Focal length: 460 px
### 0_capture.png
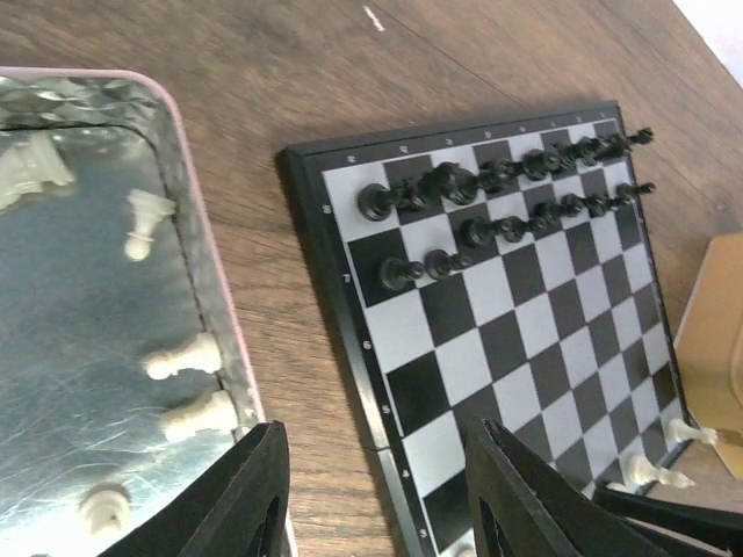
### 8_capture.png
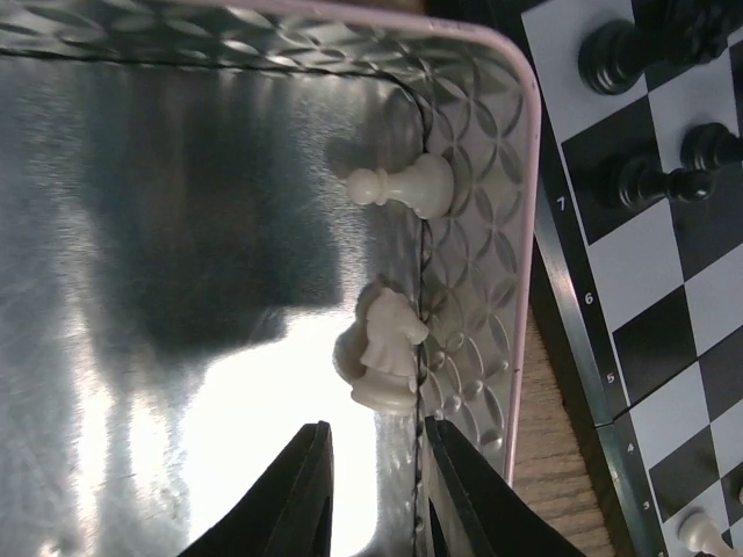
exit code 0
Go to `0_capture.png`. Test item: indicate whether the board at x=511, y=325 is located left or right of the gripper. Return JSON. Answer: {"estimate": "right"}
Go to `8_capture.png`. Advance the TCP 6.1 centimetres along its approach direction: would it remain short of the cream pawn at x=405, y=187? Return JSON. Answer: {"estimate": false}
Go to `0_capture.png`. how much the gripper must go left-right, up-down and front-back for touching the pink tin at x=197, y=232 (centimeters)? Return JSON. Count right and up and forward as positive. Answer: {"right_cm": -6.0, "up_cm": 2.3, "forward_cm": 7.2}
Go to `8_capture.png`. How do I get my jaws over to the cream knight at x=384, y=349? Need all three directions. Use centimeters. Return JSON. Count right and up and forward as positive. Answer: {"right_cm": 0.1, "up_cm": 0.1, "forward_cm": 3.6}
